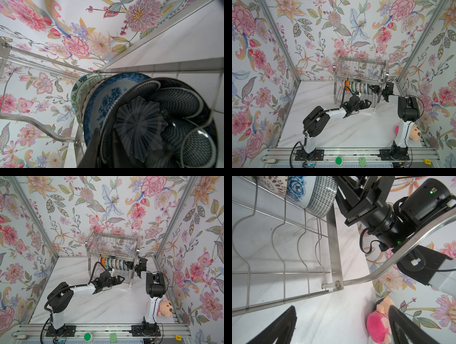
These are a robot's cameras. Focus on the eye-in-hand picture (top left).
How far forward along the approach axis does the dark navy bowl located at x=184, y=94 sit relative to the gripper's fingertips? Roughly is fine. Spell it out.
thirteen millimetres
Which way must you shift to be aligned with the dark navy bowl located at x=184, y=94: left or right?
right
From the wrist camera's point of view, how high or low is the dark navy bowl located at x=184, y=94 relative to the gripper's aim? Roughly is fine. Spell it out.
up thirty-four millimetres
